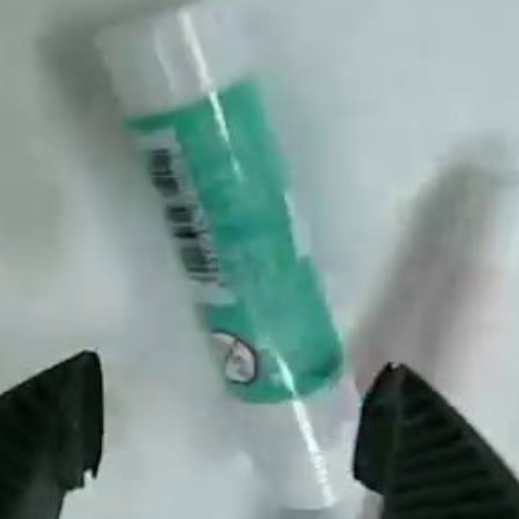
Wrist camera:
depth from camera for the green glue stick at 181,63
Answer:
About 13.2 cm
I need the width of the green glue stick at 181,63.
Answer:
About 2.2 cm
